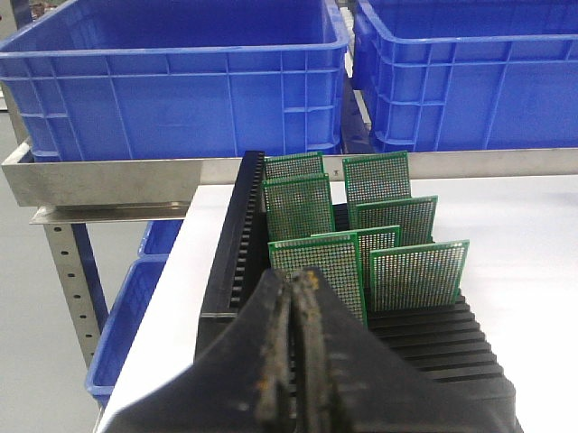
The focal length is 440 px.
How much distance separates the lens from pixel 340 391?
6.3 cm

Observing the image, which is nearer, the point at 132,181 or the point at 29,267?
the point at 132,181

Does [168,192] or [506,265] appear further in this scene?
[168,192]

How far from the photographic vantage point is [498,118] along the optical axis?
0.568m

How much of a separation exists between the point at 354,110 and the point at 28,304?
1.370 meters

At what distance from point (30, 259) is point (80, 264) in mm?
1145

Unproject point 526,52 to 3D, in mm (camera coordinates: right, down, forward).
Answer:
(275, -167, 519)

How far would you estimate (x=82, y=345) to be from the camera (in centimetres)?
89.6

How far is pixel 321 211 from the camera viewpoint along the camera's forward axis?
0.393 m

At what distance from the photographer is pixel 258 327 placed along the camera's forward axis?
3.49 inches

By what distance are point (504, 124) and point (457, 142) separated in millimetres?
60

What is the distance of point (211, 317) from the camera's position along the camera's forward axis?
23.4 centimetres

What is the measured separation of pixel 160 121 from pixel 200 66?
3.60 inches

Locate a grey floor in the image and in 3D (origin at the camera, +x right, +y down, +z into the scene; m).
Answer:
(32, 362), at (-0.739, 0.476, 1.280)

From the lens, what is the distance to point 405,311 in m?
0.324

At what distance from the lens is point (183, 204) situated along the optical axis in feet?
2.041

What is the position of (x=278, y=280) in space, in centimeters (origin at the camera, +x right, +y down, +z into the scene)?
(-0.3, 2.2, 11.4)
